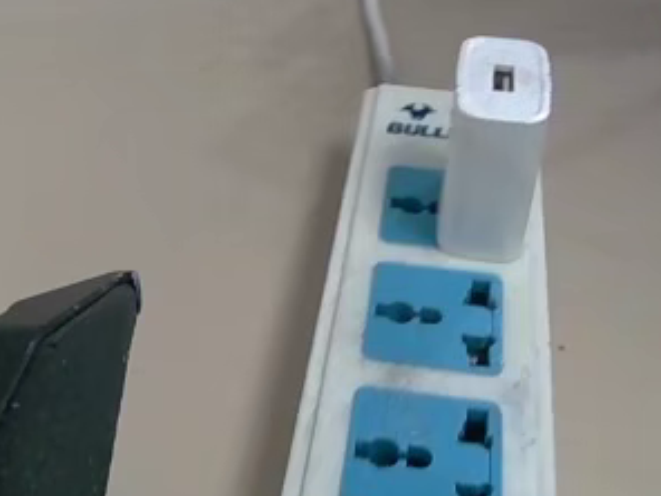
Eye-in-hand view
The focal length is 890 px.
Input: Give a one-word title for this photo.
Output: Electricity
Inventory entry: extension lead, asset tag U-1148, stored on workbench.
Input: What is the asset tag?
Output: The asset tag is U-1148.
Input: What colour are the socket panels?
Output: Blue
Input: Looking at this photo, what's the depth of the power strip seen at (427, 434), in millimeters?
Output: 193
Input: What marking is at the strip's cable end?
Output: There is a dark bull-like logo with lettering that starts with "BULL".
